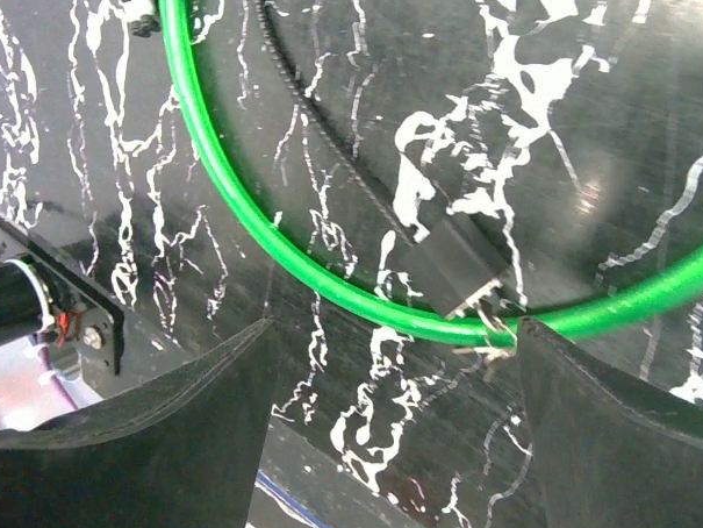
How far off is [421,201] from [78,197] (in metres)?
0.277

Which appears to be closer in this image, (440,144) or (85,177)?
(440,144)

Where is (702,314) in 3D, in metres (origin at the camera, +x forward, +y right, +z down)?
(0.162, 0.122, 0.018)

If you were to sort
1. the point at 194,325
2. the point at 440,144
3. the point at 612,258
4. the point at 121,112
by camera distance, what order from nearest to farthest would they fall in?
1. the point at 612,258
2. the point at 440,144
3. the point at 121,112
4. the point at 194,325

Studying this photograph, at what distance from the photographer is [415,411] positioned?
256 mm

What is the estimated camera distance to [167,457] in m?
0.081

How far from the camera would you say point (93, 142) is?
13.53 inches

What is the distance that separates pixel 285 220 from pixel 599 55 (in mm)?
164

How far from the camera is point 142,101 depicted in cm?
30.0

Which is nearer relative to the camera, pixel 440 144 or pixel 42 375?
pixel 440 144

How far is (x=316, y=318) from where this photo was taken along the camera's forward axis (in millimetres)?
276

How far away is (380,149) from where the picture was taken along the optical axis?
0.217 metres

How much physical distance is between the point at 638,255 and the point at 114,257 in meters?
0.341

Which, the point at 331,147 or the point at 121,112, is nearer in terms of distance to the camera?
the point at 331,147

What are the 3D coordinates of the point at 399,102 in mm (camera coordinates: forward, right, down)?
(205, 20, -66)

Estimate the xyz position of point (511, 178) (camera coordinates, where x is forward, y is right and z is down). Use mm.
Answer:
(187, 61, -33)

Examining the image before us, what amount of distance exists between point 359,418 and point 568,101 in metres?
0.196

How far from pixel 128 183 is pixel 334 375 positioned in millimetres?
182

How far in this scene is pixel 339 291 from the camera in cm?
24.7

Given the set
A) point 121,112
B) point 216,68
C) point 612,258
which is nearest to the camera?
point 612,258

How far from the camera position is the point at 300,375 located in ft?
0.986

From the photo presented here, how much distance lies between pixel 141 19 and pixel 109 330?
24.3cm

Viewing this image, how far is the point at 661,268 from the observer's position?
16.6cm
